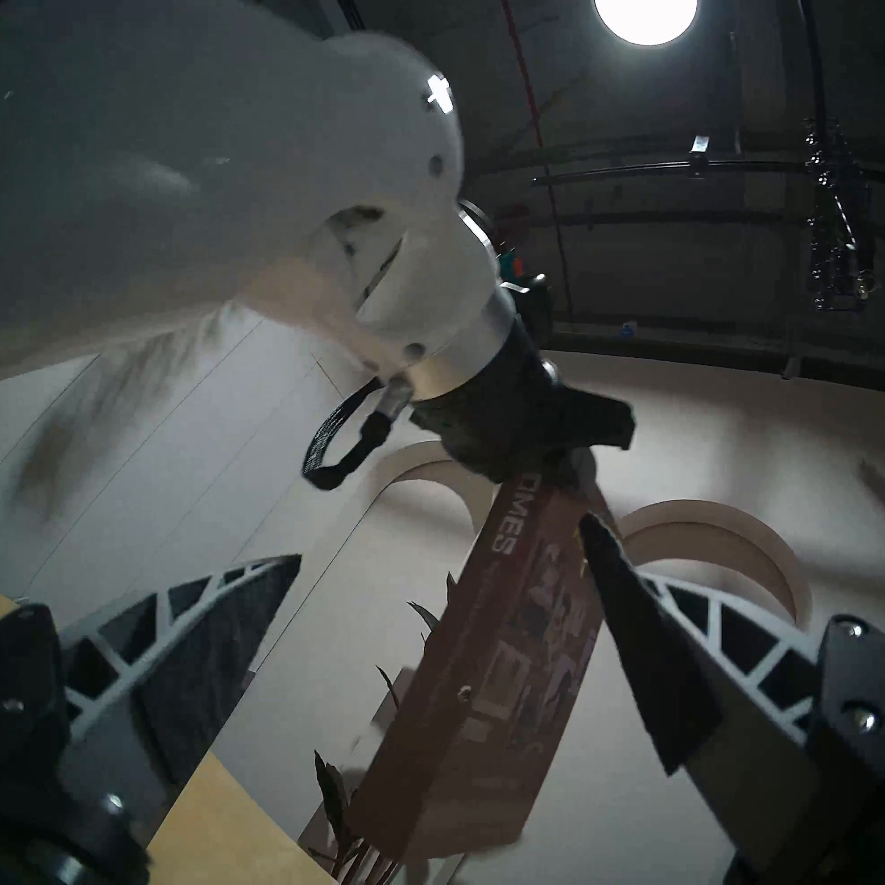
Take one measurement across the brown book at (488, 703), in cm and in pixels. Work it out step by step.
Real span ~ 25.9 cm
Edge pixels: (416, 859), (592, 483)
Apparent span = sqrt((592 - 416)**2 + (859 - 483)**2) = 415 px
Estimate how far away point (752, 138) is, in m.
2.375
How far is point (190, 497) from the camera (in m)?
2.067
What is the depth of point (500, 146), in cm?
321.2
